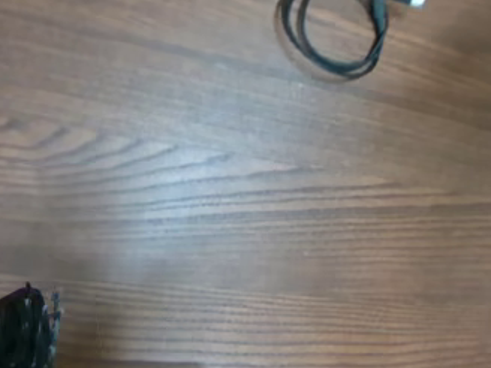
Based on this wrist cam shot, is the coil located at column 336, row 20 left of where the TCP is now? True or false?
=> false
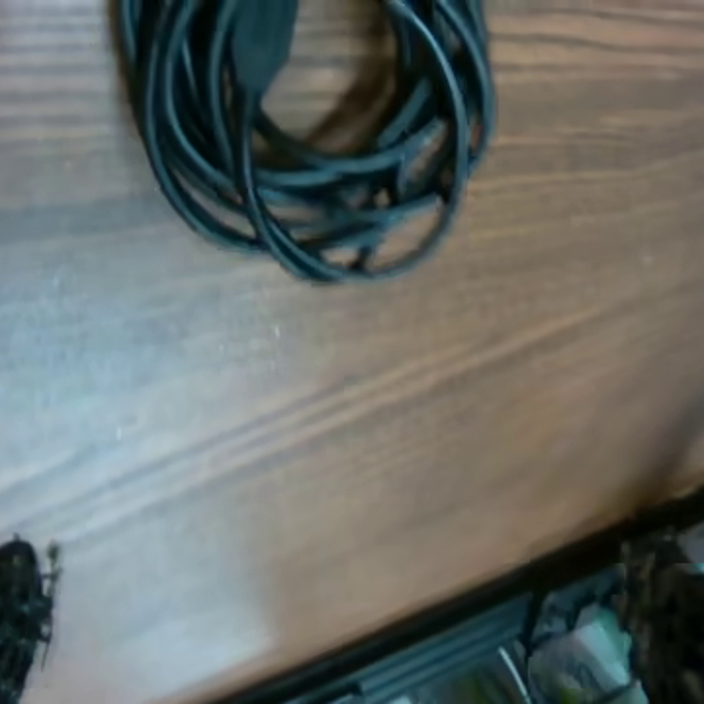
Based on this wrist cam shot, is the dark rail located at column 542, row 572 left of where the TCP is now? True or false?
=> false
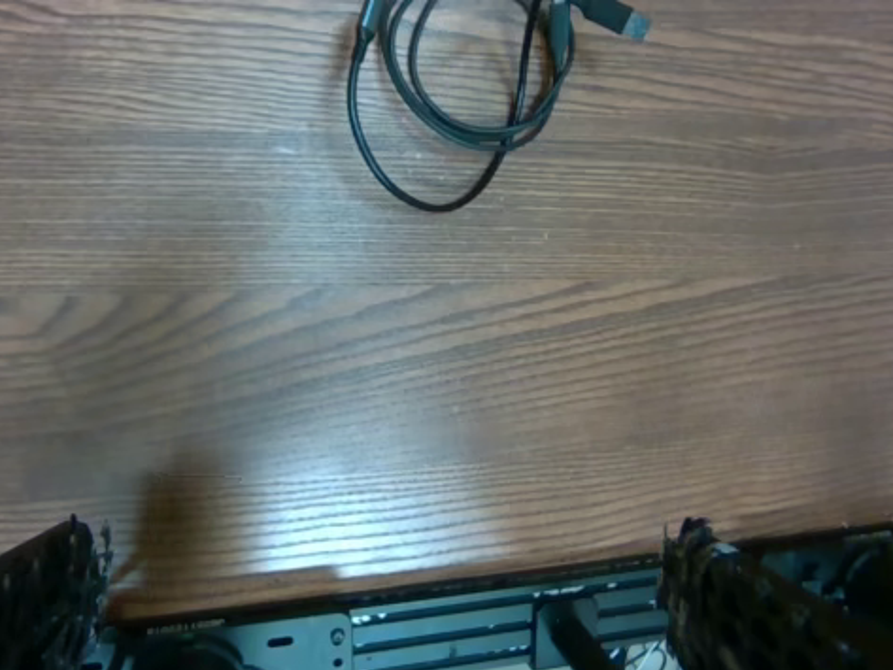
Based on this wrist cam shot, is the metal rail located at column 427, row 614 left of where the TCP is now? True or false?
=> false
